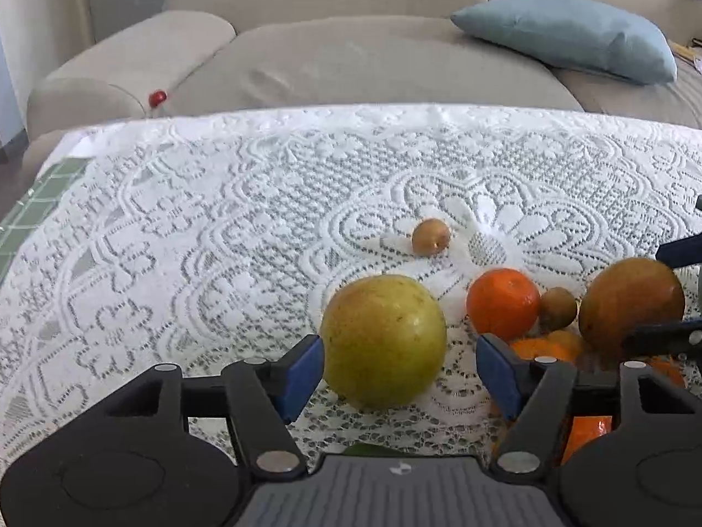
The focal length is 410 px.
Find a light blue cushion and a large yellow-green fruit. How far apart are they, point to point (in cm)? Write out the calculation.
Light blue cushion: at (567, 32), depth ≈ 64.4 cm
Large yellow-green fruit: at (383, 328), depth ≈ 17.7 cm
Gap across the image ≈ 53.4 cm
Depth gap = 64.4 - 17.7 = 46.7 cm
Total distance = sqrt(gap across the image^2 + depth gap^2) = sqrt(53.4^2 + 46.7^2) = 70.9 cm
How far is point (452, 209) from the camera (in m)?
0.339
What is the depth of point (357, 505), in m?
0.048
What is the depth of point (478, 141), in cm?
43.6
